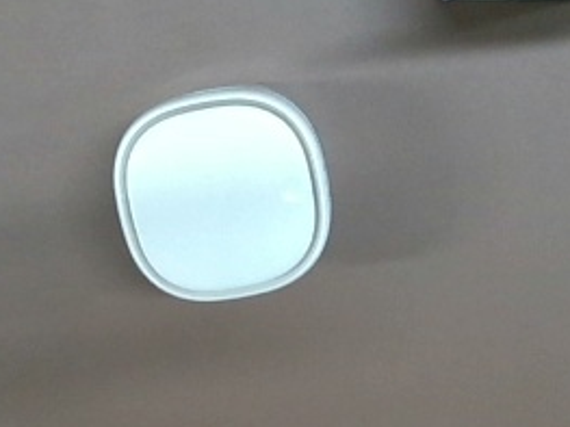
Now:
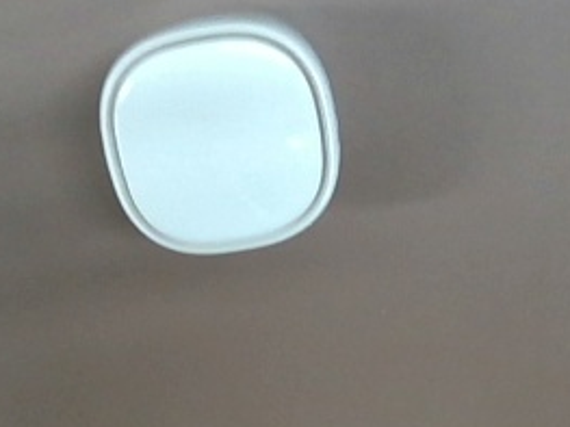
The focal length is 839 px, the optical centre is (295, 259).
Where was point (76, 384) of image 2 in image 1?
out of view
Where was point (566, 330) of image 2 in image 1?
[553, 379]
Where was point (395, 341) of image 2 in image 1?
[390, 391]
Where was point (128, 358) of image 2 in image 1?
[137, 410]
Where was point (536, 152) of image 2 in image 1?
[516, 211]
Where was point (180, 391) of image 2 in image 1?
out of view
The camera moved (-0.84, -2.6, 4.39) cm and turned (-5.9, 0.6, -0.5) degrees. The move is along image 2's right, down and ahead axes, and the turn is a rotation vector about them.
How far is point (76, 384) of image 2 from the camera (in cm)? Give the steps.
Same point in image 1: out of view, so can't triangulate
Depth by eye ≈ 68.9 cm
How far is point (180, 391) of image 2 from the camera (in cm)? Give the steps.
Same point in image 1: out of view, so can't triangulate
Depth by eye ≈ 69.2 cm
